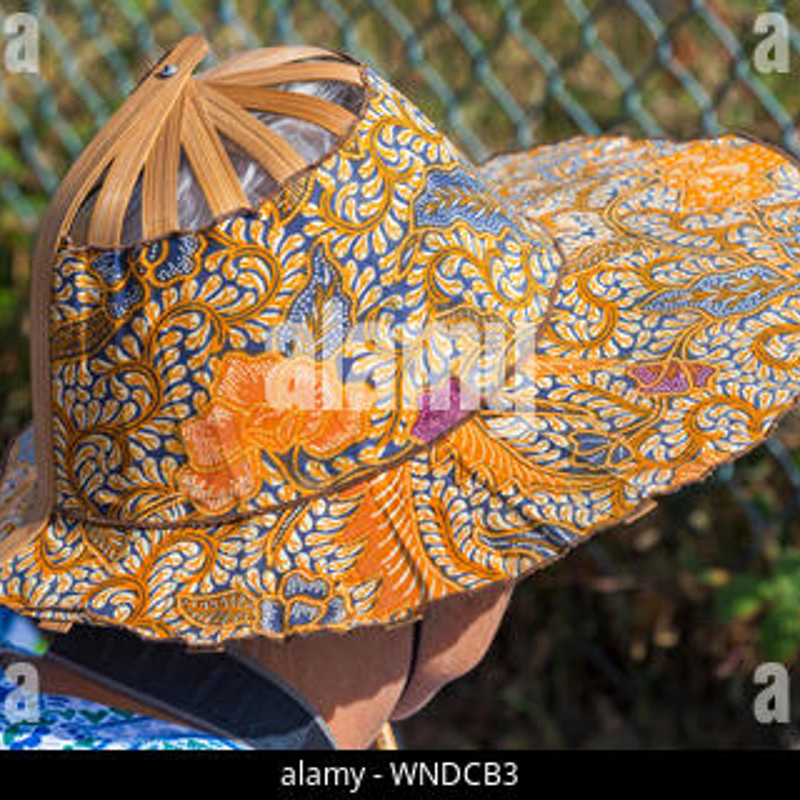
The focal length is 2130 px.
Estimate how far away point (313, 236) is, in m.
0.811
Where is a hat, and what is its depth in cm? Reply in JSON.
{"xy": [383, 353], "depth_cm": 81.9}
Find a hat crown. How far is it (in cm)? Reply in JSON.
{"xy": [281, 318], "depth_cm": 80.8}
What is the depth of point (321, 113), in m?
0.829
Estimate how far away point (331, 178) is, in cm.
81.5
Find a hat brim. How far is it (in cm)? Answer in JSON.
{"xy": [541, 453], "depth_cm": 82.8}
